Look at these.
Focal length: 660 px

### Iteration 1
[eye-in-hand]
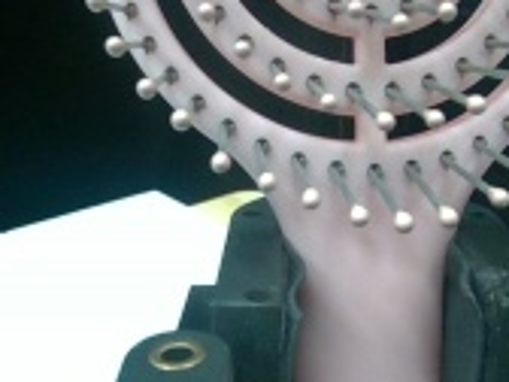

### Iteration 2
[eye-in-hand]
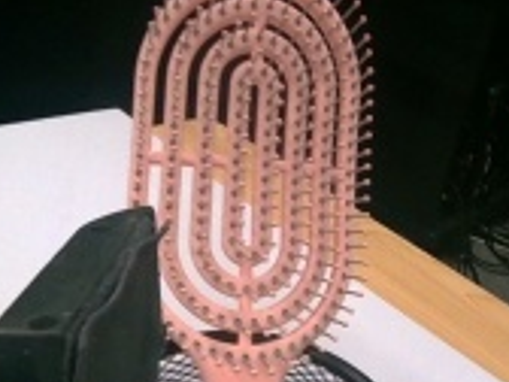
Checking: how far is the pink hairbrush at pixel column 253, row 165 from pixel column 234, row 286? around 0.037 meters
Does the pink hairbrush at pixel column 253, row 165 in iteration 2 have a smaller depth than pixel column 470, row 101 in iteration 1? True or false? false
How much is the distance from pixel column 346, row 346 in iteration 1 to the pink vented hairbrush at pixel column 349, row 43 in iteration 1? around 0.040 meters
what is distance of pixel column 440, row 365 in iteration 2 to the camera around 0.350 meters
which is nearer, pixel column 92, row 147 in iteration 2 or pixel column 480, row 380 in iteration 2 pixel column 480, row 380 in iteration 2
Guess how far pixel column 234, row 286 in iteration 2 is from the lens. around 0.196 meters
